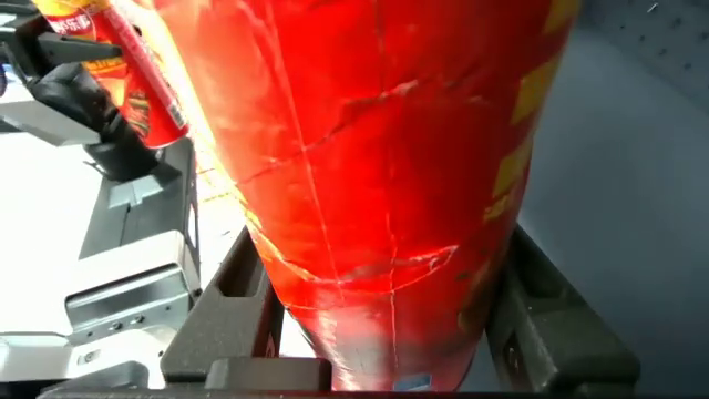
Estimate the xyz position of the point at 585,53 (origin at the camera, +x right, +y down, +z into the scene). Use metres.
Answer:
(0.223, -0.139, 0.343)

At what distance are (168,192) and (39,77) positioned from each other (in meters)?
0.189

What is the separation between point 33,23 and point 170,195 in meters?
0.231

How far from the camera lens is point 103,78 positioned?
395 millimetres

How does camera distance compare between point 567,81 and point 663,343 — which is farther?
point 567,81

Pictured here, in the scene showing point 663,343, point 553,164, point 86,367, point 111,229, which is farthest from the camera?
point 111,229

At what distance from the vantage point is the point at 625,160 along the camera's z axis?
0.263 m

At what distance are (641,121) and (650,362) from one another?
0.187 m

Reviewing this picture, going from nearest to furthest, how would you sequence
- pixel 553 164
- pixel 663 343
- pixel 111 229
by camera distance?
pixel 663 343 → pixel 553 164 → pixel 111 229

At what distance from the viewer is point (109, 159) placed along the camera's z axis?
48.1 cm

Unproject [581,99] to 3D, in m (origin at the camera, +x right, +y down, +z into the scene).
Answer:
(0.197, -0.086, 0.309)

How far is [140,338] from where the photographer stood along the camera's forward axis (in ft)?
1.257

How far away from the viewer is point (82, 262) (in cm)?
44.4

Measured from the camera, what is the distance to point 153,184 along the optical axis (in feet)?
1.679

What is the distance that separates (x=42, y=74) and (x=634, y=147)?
22.38 inches

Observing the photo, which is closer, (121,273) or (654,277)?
(654,277)

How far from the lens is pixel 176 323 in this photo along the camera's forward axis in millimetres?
400

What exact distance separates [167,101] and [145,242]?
176 mm

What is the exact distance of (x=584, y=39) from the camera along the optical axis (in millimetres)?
356

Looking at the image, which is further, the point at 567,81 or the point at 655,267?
the point at 567,81

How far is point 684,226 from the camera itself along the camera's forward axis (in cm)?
22.5

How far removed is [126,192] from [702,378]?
1.980 feet

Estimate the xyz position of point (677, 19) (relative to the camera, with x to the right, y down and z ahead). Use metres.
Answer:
(0.255, -0.141, 0.281)
